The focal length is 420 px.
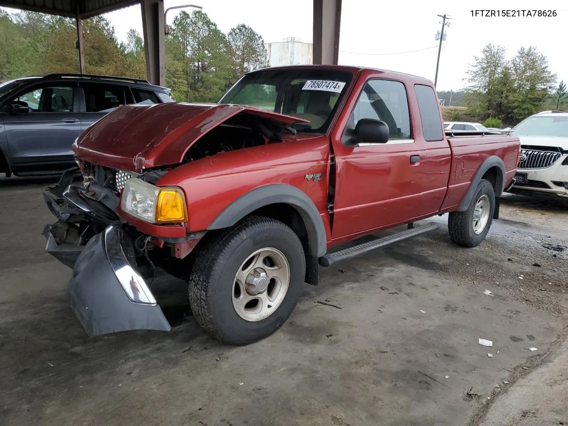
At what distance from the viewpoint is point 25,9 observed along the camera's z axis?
1650 centimetres

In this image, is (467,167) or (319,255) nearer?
(319,255)

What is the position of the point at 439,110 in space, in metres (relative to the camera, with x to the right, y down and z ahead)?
(1.63, -1.07, 4.38)

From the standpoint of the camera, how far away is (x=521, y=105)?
118 ft

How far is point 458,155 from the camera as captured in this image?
443cm

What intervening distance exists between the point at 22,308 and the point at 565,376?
3868 millimetres

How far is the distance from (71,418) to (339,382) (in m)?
1.46

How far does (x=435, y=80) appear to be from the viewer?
129 feet

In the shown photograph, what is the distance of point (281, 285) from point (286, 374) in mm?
633

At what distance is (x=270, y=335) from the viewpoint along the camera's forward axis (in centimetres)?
298

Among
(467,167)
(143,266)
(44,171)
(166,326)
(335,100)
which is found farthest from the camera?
(44,171)

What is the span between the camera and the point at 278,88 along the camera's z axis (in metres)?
3.78

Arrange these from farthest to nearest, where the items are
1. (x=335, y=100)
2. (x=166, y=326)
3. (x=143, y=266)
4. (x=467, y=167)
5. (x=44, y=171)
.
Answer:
(x=44, y=171) → (x=467, y=167) → (x=335, y=100) → (x=143, y=266) → (x=166, y=326)

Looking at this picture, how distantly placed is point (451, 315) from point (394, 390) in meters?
1.26

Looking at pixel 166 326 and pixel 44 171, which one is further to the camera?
pixel 44 171

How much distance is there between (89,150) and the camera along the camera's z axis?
3.03 meters

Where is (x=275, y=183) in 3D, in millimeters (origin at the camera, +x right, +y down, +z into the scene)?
(-55, -199, 2771)

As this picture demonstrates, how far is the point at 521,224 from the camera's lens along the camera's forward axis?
6.57 meters

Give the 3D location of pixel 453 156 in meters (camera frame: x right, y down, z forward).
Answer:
(1.78, -0.59, 4.36)

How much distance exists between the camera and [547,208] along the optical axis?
7.95 metres

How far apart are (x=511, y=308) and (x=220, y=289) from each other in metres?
2.64

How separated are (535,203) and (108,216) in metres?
8.31

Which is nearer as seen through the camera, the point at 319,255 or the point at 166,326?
the point at 166,326
